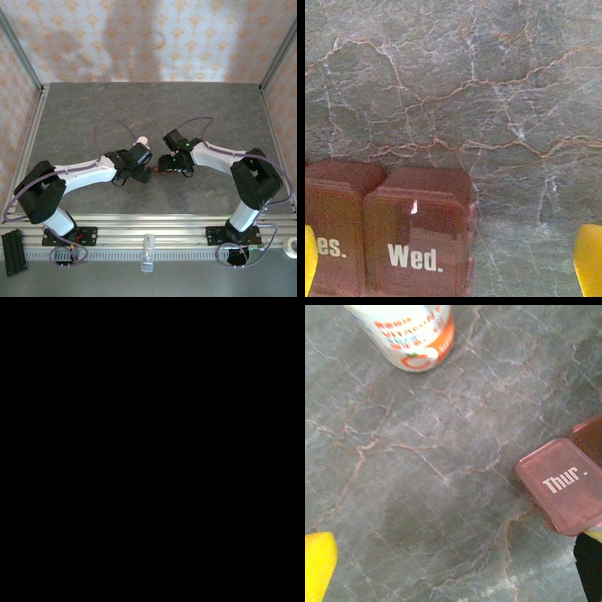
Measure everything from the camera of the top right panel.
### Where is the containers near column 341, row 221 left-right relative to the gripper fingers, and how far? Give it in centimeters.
2.9 left

